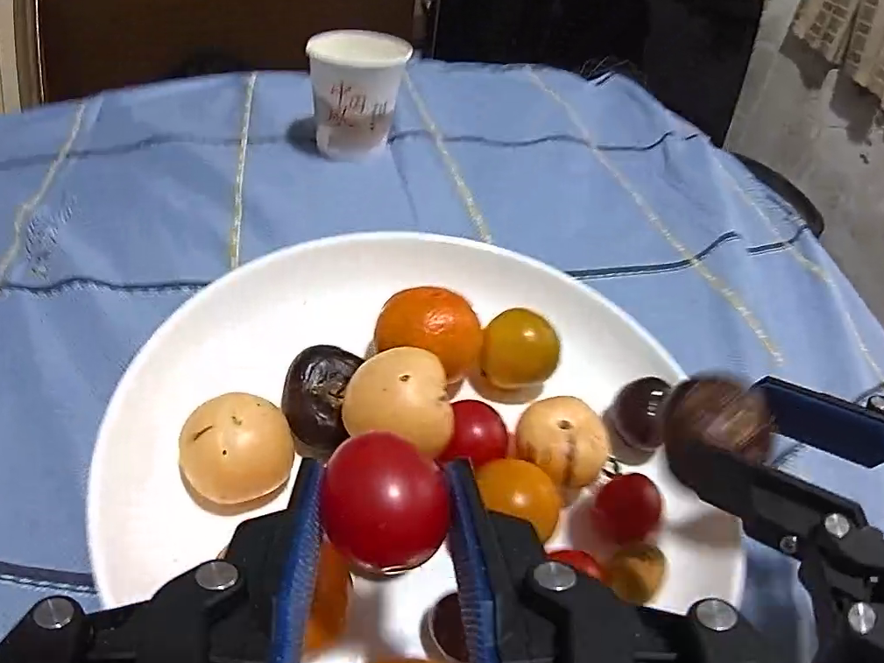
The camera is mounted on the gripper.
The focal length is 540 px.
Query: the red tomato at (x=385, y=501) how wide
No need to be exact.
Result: 3cm
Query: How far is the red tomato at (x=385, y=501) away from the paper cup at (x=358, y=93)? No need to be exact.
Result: 31cm
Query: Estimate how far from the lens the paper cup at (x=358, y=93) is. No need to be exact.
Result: 33cm
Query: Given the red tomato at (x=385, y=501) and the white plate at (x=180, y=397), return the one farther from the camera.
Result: the white plate
